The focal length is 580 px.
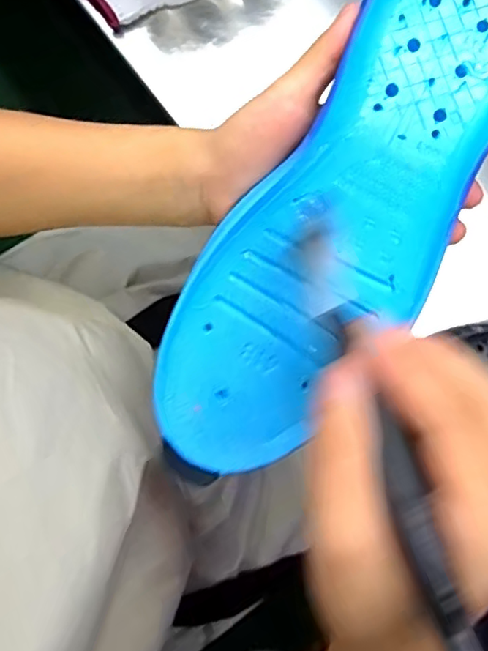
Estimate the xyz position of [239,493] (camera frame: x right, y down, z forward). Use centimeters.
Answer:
(0.0, 10.9, 43.0)

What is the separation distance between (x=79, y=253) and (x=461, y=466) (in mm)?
360

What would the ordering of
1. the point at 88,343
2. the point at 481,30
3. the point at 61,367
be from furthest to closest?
the point at 88,343, the point at 61,367, the point at 481,30

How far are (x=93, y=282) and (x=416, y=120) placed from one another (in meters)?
0.28

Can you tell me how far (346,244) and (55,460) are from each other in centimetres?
15.3

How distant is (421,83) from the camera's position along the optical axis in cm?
24.9

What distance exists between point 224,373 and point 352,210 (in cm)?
9.8

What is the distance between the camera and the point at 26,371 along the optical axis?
0.876ft

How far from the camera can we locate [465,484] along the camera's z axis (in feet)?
0.57

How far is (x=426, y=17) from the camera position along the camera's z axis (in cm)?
24.2

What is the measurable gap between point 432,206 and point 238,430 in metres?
0.14

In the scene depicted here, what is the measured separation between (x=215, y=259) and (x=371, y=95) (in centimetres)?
10.6

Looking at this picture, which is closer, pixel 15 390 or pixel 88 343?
pixel 15 390

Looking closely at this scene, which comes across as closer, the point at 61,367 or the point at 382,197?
the point at 382,197

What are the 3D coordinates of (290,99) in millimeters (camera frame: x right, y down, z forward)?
(21, -102, 250)

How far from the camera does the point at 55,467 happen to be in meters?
0.26

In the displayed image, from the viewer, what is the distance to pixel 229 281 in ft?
0.92

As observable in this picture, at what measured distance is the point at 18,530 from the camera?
241 millimetres

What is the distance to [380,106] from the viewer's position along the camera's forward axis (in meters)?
0.25

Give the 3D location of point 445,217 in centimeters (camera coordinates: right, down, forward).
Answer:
(9.4, -5.1, 26.1)

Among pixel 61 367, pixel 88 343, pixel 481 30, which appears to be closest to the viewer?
pixel 481 30

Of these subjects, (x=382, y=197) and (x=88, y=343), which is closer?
(x=382, y=197)

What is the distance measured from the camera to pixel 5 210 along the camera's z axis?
32.5 cm
